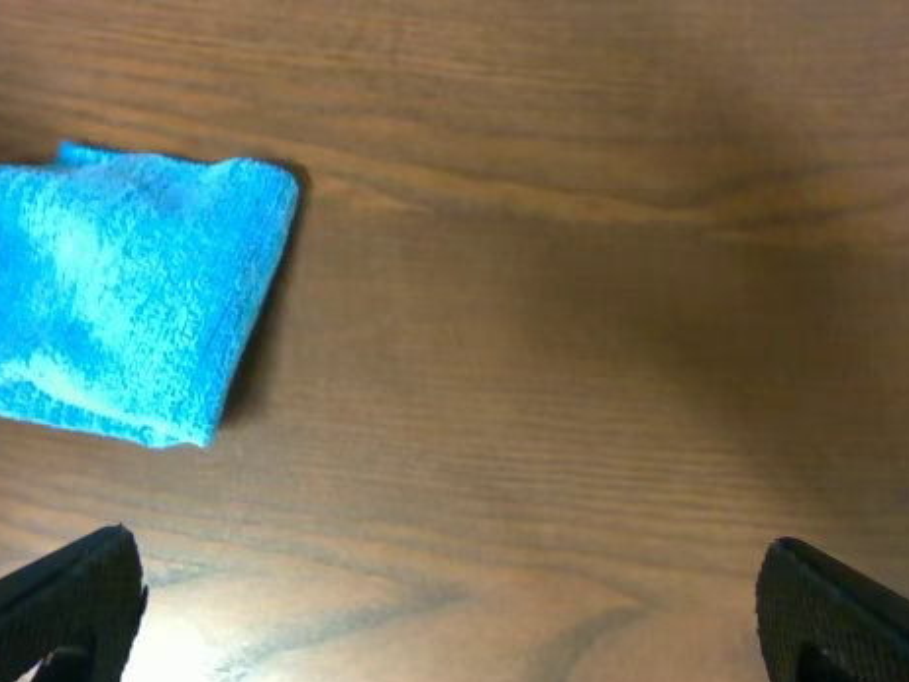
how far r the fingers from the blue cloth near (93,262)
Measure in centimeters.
24.0
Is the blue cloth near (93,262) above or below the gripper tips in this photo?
above
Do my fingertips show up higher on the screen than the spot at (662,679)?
yes
